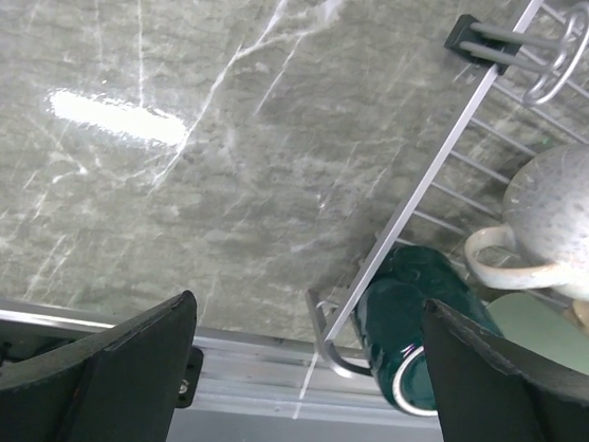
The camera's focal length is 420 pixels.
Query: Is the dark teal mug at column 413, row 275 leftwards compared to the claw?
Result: no
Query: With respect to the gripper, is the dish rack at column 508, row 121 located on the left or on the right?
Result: Right, judging by the image.
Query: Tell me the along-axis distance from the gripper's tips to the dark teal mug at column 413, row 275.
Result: 3.4 inches ahead.
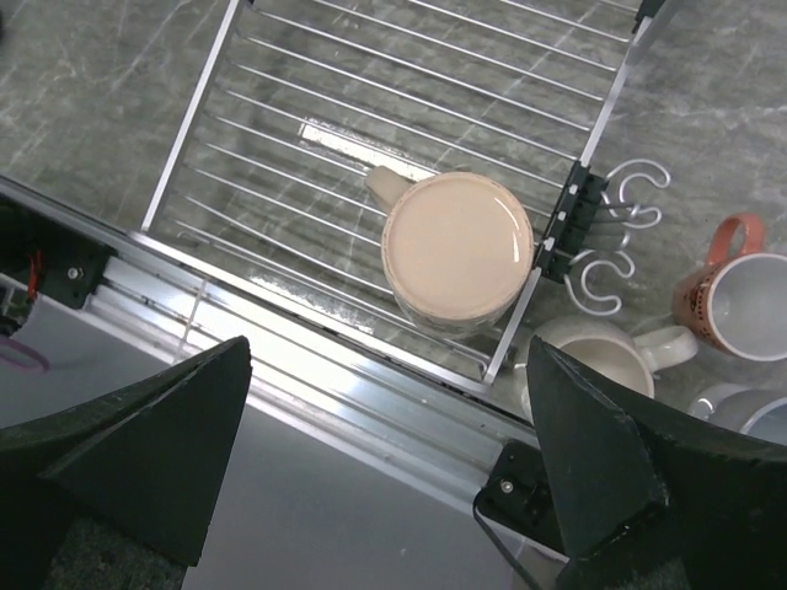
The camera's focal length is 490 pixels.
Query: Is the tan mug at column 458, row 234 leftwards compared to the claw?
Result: no
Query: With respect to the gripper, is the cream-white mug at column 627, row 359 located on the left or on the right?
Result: Right, judging by the image.
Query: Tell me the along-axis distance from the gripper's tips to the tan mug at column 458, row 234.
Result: 3.6 inches ahead.
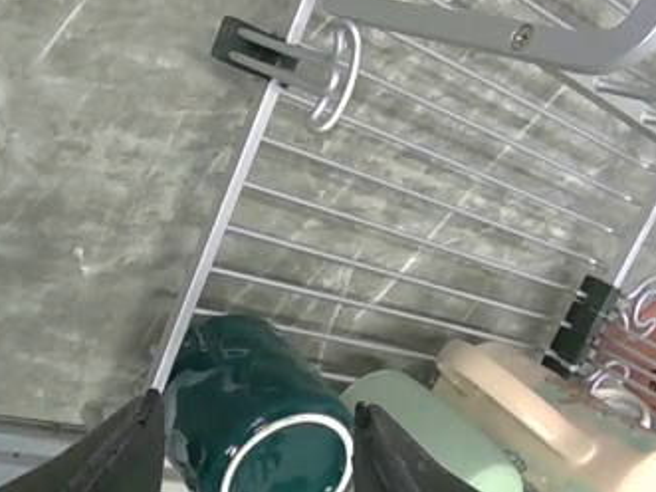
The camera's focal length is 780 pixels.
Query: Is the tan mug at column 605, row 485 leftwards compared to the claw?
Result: no
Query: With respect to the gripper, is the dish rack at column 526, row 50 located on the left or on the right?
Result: Right, judging by the image.
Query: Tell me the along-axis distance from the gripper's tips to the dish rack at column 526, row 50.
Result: 4.8 inches ahead.
